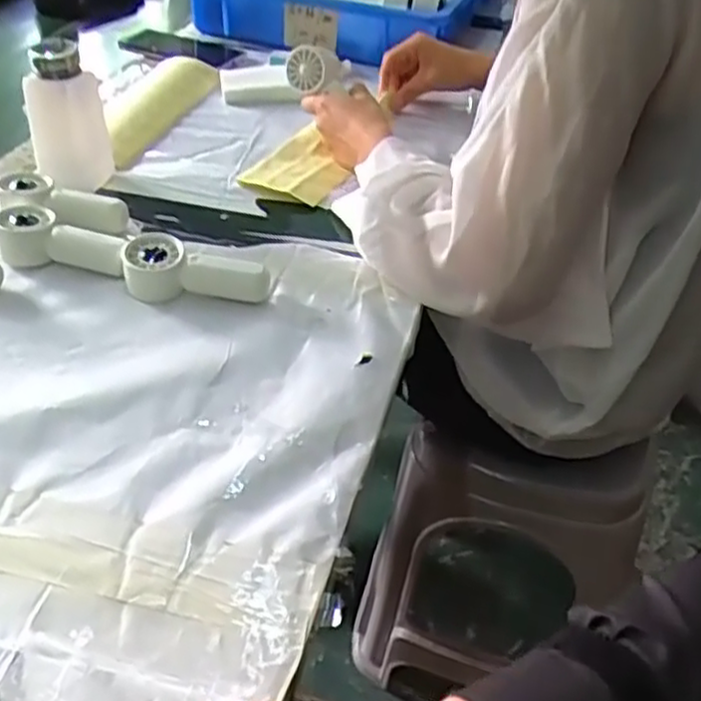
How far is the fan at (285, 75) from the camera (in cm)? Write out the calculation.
Edge pixels: (223, 99), (349, 61)
True span ≈ 14.5 cm
Span in pixels = √((349 - 223)² + (99 - 61)²) = 132 px
Focal length ≈ 750 px
Distance = focal length · true span / span in pixels = 750 · 14.5 / 132 = 82.4 cm
